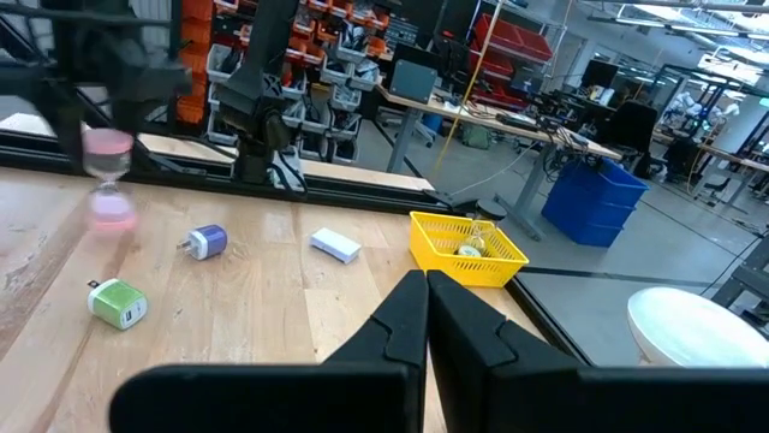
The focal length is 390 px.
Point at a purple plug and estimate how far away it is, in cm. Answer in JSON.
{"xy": [207, 242], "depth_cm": 43.5}
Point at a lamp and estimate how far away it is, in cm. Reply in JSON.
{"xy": [704, 337], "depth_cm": 26.6}
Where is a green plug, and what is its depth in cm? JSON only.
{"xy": [118, 304], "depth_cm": 32.6}
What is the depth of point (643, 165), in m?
4.93
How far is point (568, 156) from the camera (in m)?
3.03
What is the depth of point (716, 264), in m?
3.51
